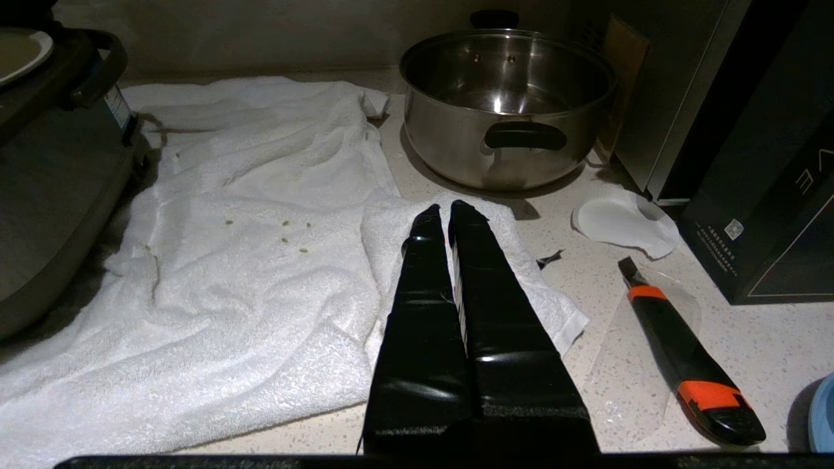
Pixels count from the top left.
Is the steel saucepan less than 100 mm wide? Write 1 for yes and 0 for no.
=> 0
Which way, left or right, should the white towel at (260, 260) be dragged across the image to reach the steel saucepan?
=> right
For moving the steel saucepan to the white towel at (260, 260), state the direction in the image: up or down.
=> down
